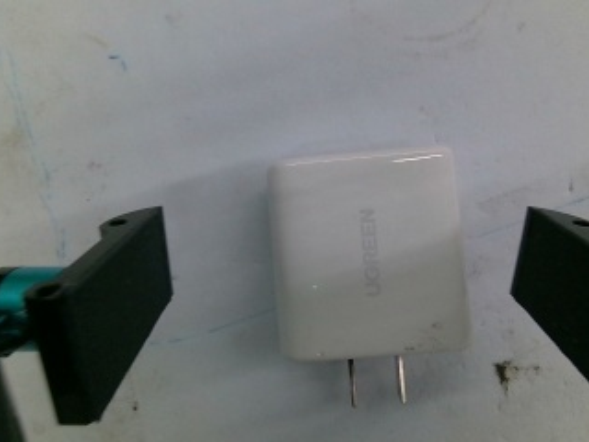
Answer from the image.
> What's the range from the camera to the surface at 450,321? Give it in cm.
approximately 9.4 centimetres
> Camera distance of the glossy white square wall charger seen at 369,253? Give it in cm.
approximately 9.7 centimetres
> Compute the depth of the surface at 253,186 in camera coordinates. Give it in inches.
approximately 4.9 inches
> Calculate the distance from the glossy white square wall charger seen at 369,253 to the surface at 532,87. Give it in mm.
approximately 78 millimetres
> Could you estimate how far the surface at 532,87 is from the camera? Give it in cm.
approximately 12.1 centimetres
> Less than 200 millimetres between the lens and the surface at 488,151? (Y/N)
Y
